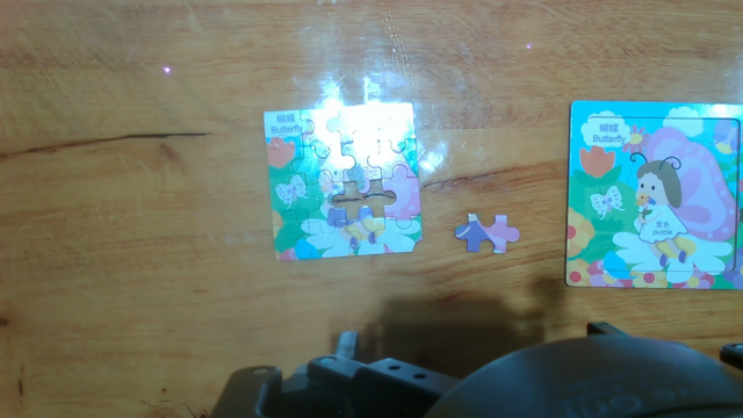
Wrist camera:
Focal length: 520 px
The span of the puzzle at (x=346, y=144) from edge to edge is one hundred twenty millimetres.
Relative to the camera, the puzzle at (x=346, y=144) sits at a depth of four hundred twenty-four millimetres.
